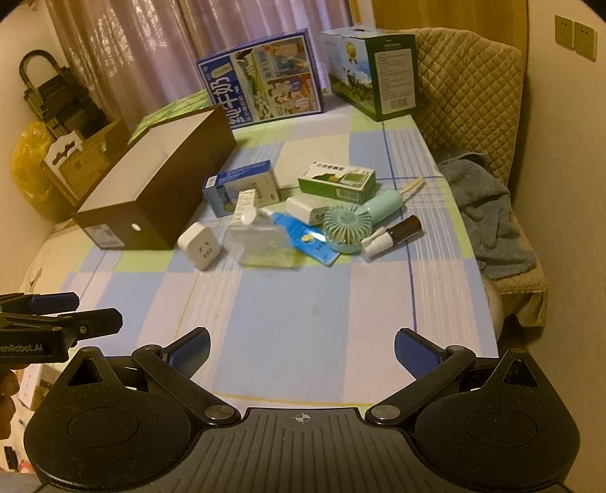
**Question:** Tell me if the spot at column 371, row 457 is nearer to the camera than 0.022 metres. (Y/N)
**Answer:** N

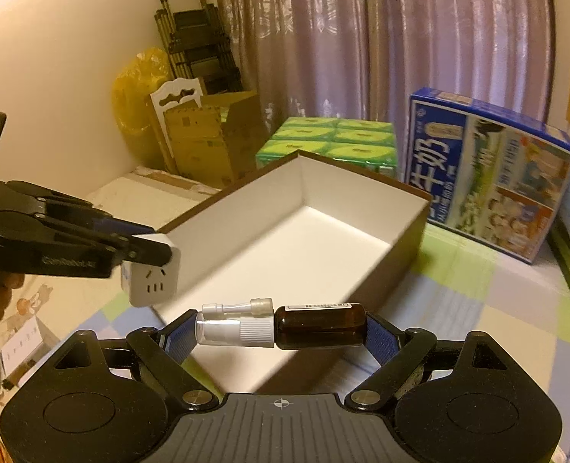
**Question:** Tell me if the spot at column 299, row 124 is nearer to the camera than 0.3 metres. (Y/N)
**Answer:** N

